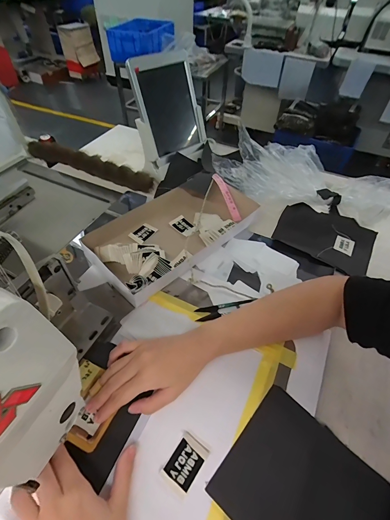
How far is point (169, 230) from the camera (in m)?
0.502
